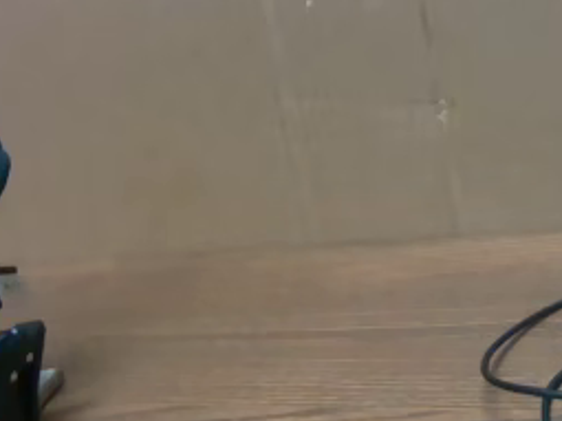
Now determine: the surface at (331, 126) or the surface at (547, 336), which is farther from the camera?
surface at (331, 126)

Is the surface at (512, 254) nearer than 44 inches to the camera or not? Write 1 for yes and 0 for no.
1

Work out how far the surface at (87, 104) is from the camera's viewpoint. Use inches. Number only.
30.0

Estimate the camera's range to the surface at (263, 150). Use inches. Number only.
27.3

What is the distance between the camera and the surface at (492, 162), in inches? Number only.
23.7

